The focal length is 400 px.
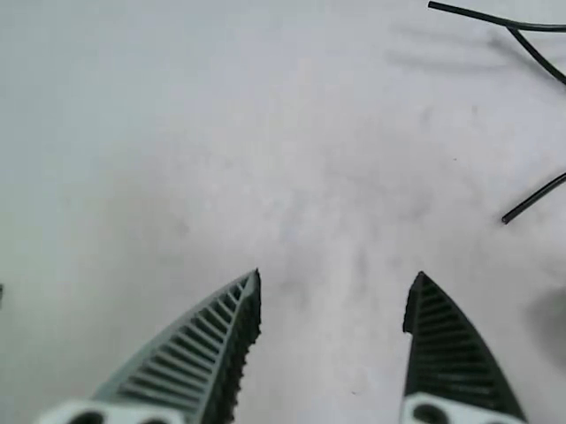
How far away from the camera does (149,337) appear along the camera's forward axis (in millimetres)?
175

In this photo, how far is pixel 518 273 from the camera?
0.161 metres

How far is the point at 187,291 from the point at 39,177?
0.103m

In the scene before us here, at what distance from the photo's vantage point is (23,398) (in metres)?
0.174

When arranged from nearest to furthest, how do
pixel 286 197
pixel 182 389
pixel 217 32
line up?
pixel 182 389, pixel 286 197, pixel 217 32

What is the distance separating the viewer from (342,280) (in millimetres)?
170

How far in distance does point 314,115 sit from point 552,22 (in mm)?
121

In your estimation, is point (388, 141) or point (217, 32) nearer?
point (388, 141)

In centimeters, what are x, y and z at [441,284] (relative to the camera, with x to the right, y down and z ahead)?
(6.8, 3.2, 16.4)

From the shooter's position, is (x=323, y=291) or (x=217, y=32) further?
(x=217, y=32)

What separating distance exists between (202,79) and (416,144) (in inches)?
4.47

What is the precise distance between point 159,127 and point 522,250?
0.175 m

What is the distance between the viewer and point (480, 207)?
0.171 meters

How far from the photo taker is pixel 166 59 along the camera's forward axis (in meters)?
0.219

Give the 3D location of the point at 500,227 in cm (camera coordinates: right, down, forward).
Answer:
(9.4, 0.9, 16.7)

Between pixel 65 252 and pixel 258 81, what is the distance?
12.7 centimetres

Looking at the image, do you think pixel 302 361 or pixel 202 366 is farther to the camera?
pixel 302 361

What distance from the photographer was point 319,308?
6.62 inches

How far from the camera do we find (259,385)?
0.162 meters

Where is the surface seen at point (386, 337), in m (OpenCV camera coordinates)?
(0.045, 0.052, 0.161)

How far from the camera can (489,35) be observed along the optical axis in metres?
0.194

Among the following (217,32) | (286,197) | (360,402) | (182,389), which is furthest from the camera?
(217,32)
